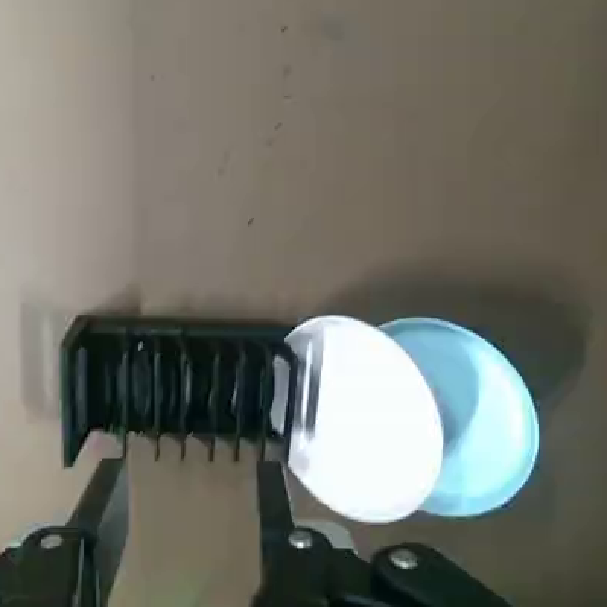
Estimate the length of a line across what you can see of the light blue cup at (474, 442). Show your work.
Real size ≈ 17.1 cm
Edges: (447, 321), (490, 510)
Size in pixels = sqrt((490 - 447)^2 + (510 - 321)^2) = 194 px
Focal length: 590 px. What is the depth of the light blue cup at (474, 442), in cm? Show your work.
Depth = focal length * real size / size in pixels = 590 * 17.1 / 194 = 52.0 cm
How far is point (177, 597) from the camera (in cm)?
66.0
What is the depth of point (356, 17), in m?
0.516
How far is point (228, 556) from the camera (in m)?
0.649
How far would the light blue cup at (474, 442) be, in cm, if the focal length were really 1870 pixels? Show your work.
Depth = focal length * real size / size in pixels = 1870 * 17.1 / 194 = 164.8 cm
